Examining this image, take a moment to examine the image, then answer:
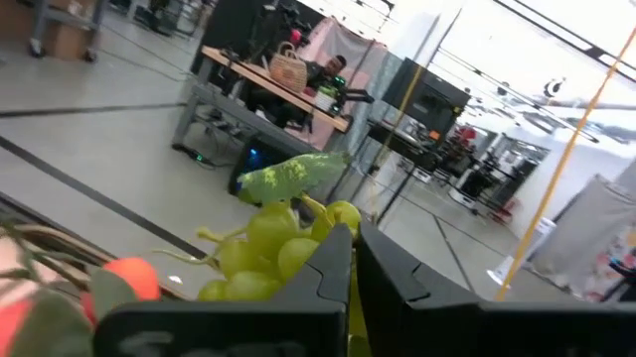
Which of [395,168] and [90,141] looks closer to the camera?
[90,141]

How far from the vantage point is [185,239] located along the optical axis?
5.666 feet

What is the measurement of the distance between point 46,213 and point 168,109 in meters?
2.035

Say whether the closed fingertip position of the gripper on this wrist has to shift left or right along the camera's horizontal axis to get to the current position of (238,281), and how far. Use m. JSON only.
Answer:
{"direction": "left", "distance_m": 0.041}

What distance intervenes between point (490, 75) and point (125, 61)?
473.0 cm

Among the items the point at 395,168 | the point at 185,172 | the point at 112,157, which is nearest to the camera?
the point at 112,157

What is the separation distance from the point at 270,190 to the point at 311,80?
8.830 feet

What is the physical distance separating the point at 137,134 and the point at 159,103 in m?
0.889

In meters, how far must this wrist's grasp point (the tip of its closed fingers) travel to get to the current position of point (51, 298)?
0.140

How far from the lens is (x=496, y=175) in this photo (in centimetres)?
522.1

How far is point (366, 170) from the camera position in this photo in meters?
3.072

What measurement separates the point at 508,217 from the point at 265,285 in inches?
241.00

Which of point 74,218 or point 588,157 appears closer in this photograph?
point 74,218

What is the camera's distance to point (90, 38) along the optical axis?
3044mm

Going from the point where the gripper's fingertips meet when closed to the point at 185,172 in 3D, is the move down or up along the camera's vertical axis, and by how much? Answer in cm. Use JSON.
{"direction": "up", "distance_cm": 7.7}

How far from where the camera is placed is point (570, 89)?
4.247 meters

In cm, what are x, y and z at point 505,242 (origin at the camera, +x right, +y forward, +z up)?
(302.0, 517.1, -101.8)

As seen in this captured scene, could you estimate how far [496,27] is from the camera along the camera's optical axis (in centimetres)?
348.2

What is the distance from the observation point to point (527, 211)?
16.719 ft

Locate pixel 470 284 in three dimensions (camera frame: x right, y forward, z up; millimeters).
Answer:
(1507, 3179, -1042)

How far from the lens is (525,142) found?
194.73 inches

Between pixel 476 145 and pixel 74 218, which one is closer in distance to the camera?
pixel 74 218

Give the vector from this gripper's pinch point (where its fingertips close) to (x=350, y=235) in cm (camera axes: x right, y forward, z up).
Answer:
(-0.2, -1.6, 0.2)

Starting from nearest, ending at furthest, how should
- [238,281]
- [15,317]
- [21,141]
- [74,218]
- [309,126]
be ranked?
[238,281] < [15,317] < [74,218] < [21,141] < [309,126]

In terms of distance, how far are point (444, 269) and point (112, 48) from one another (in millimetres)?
4633

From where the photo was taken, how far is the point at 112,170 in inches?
75.64

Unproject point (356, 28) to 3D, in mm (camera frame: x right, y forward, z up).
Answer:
(393, 3419, 1630)
